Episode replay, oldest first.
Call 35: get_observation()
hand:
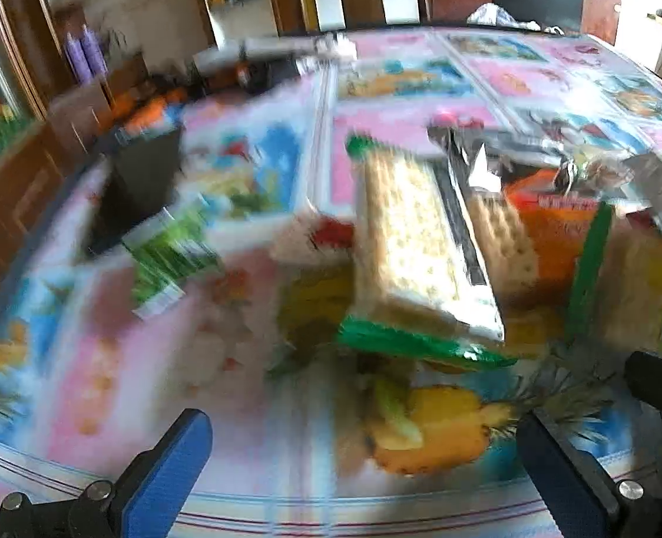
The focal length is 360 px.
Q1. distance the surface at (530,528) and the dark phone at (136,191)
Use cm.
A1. 30.8cm

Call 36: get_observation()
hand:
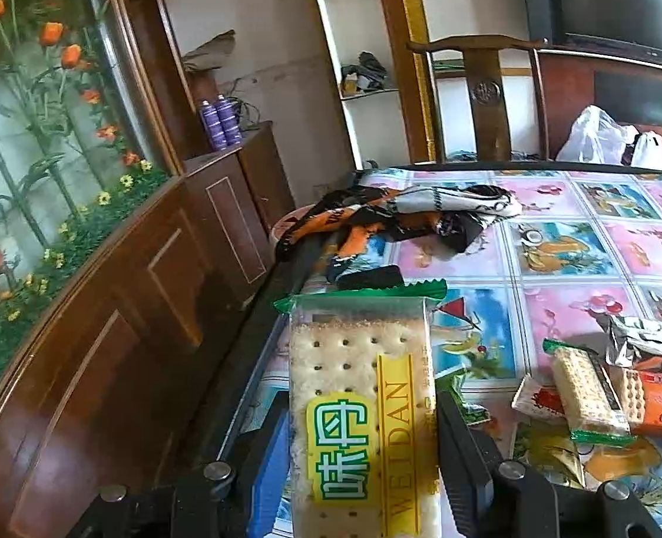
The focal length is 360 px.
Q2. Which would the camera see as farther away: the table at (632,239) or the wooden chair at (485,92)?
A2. the wooden chair

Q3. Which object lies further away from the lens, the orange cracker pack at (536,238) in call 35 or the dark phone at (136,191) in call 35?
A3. the dark phone

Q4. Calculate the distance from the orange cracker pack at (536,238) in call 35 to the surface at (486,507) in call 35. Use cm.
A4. 11.1cm

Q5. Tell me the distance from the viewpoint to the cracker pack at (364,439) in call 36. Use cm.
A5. 9.5cm

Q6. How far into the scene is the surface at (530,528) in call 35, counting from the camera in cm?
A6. 8.4cm

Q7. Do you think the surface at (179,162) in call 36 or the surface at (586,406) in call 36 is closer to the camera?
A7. the surface at (586,406) in call 36

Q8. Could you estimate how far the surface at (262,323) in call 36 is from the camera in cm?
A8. 40.9cm

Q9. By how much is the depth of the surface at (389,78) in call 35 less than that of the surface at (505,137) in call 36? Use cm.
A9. 70.5cm

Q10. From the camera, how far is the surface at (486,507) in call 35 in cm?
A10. 9.3cm

